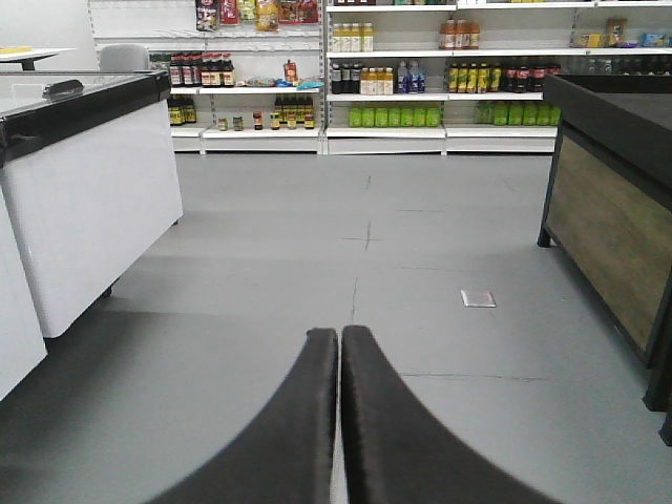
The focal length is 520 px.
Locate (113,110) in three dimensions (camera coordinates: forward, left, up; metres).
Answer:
(1.438, 0.601, 0.342)

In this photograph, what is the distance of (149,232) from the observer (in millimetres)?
1697

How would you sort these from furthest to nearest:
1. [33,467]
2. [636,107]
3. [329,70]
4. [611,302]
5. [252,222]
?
[329,70], [252,222], [611,302], [636,107], [33,467]

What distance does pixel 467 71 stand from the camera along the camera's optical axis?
3822mm

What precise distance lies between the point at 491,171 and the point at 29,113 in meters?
2.96

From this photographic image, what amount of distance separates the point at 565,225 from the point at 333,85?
7.685 feet

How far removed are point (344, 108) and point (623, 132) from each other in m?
2.94

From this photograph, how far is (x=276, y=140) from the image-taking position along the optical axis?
3990 mm

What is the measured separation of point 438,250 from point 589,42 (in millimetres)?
2419

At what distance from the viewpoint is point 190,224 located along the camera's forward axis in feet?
9.03

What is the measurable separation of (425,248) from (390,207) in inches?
21.91

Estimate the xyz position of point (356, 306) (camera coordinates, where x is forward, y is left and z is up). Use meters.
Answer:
(1.967, -0.088, -0.269)

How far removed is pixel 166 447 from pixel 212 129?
125.48 inches

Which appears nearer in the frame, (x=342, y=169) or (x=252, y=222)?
(x=252, y=222)

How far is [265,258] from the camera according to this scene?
2.35 meters

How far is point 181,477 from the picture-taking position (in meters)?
1.26

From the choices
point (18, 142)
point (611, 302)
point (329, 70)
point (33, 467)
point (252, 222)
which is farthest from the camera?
point (329, 70)

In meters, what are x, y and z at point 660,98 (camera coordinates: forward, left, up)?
(1.920, -1.204, 0.505)

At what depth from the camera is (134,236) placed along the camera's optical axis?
1.60 metres

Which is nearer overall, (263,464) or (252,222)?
(263,464)

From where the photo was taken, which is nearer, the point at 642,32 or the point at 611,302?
the point at 611,302

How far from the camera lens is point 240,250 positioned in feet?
8.00

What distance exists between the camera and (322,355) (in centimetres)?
10.1
